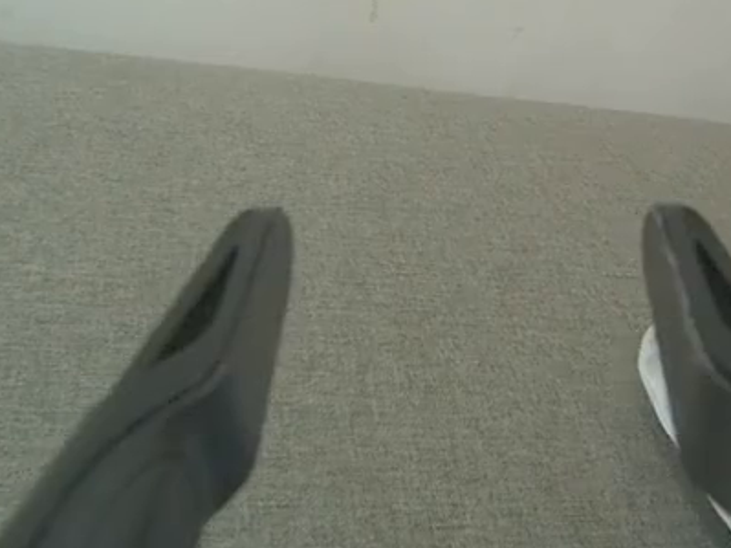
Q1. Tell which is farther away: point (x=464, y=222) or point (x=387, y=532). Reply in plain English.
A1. Point (x=464, y=222) is the more distant one.

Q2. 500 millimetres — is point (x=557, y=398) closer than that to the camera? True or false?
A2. true

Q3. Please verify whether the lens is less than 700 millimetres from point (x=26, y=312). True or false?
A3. true

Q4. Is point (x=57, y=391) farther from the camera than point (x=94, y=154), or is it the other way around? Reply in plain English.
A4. Probably point (x=94, y=154).

